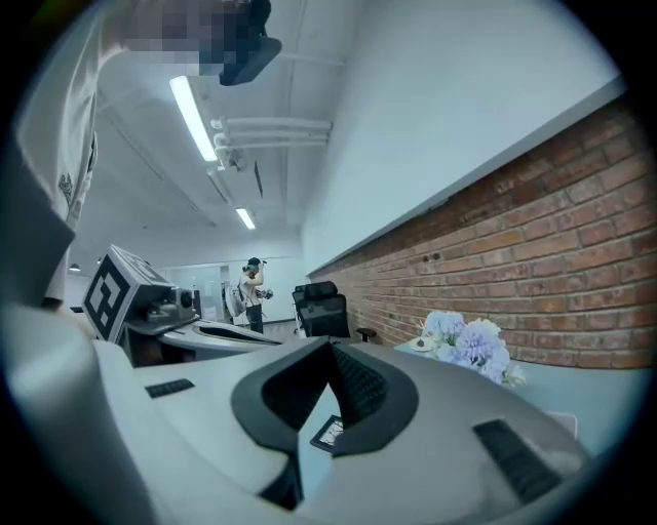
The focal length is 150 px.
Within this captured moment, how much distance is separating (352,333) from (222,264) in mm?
4352

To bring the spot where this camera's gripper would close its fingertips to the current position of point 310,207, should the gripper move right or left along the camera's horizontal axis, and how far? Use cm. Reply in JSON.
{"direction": "left", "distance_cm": 37.7}

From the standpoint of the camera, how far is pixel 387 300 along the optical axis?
42.29 inches

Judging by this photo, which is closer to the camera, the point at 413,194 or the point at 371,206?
the point at 413,194

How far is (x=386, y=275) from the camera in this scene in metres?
1.067

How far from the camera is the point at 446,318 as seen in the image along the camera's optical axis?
0.220m

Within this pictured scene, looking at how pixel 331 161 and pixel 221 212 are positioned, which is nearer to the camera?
pixel 331 161

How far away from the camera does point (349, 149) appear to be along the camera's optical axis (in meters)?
1.088

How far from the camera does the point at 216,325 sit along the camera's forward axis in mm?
137

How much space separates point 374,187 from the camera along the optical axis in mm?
867

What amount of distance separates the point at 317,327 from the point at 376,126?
163.8 centimetres

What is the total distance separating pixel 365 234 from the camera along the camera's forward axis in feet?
3.379

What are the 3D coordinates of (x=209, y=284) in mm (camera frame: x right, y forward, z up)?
(-3660, 3996, -733)

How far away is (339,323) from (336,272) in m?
0.866

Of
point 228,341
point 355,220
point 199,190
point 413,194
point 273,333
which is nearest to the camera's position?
point 228,341

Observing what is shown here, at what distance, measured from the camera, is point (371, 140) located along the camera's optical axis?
80.5 centimetres

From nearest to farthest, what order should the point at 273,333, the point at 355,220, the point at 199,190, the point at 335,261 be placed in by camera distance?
the point at 355,220 < the point at 335,261 < the point at 199,190 < the point at 273,333

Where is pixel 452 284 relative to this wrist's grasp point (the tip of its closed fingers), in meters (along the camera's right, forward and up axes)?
(0.549, 0.476, -0.054)

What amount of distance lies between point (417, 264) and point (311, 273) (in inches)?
118.59

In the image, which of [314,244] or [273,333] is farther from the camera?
[273,333]

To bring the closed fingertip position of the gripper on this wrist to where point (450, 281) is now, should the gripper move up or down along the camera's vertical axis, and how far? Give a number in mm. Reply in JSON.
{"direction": "down", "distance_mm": 41}

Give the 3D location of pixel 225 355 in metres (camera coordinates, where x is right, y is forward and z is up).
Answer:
(-0.079, 0.092, -0.071)

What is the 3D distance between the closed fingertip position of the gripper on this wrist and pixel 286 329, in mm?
4015

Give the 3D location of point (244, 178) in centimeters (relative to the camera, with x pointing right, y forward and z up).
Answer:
(-128.7, 200.5, 123.1)

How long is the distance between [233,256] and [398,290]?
4793mm

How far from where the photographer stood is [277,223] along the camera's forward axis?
14.902ft

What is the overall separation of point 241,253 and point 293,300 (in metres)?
2.146
